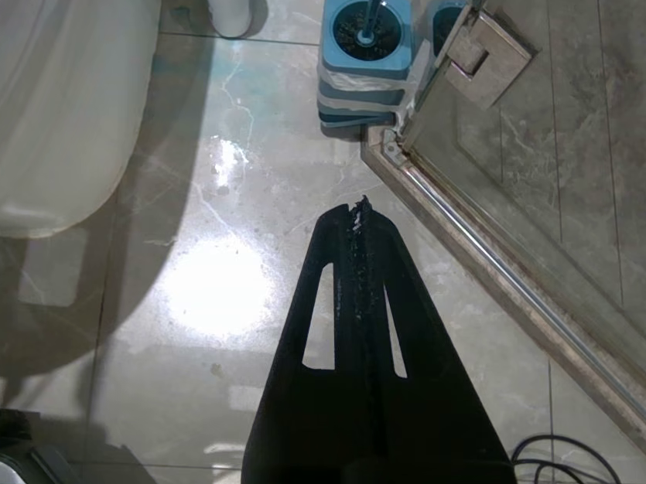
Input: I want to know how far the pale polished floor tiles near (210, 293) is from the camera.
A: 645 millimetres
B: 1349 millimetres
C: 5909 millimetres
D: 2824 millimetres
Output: A
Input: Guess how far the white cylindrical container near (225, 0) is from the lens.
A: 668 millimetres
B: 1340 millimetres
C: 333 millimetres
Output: A
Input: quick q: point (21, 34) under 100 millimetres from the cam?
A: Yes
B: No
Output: B
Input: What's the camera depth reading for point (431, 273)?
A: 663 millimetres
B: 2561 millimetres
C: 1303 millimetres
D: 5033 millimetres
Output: A
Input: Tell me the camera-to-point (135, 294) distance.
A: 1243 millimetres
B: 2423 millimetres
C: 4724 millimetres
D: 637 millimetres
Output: D
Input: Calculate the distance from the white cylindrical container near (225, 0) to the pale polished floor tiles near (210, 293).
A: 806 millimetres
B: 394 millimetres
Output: B
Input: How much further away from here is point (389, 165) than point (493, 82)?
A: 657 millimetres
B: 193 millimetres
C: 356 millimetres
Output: B
